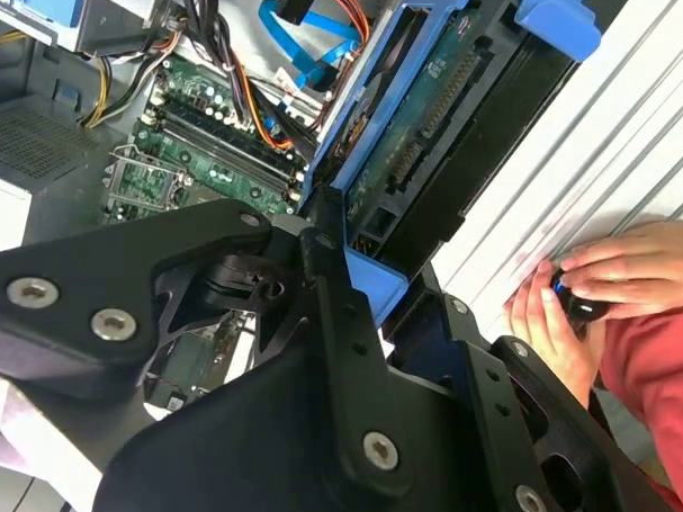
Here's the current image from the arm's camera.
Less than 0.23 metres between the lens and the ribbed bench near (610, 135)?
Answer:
No
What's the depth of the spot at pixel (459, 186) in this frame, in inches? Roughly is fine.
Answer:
5 inches.
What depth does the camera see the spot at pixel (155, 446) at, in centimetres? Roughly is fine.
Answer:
Maybe 6 centimetres.
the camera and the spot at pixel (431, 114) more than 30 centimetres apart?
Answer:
No
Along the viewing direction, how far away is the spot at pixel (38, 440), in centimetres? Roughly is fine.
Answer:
Depth: 6 centimetres.
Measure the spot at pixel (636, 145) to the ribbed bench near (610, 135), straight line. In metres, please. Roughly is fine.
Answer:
Roughly 0.03 metres.
